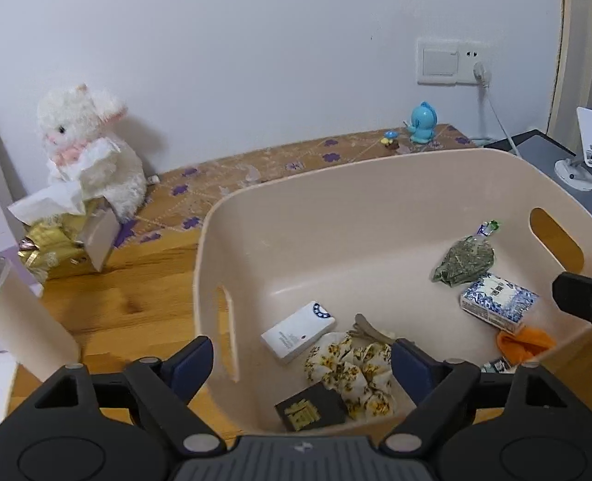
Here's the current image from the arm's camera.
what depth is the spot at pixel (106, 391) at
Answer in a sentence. The scene depth at the spot at pixel (106, 391) is 8.3 centimeters.
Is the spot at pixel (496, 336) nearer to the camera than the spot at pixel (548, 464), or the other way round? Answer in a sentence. Of the two, the spot at pixel (548, 464) and the spot at pixel (496, 336), the one nearest the camera is the spot at pixel (548, 464).
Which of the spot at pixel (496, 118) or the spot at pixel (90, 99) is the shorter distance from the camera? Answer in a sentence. Between the spot at pixel (90, 99) and the spot at pixel (496, 118), the nearer to the camera turns out to be the spot at pixel (90, 99).
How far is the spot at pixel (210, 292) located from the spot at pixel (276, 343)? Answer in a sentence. The distance separating the spot at pixel (210, 292) and the spot at pixel (276, 343) is roughly 9.2 centimeters.
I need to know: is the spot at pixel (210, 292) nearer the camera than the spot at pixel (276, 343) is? Yes.
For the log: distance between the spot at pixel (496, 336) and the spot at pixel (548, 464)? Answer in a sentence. The distance from the spot at pixel (496, 336) to the spot at pixel (548, 464) is 26.5 centimeters.
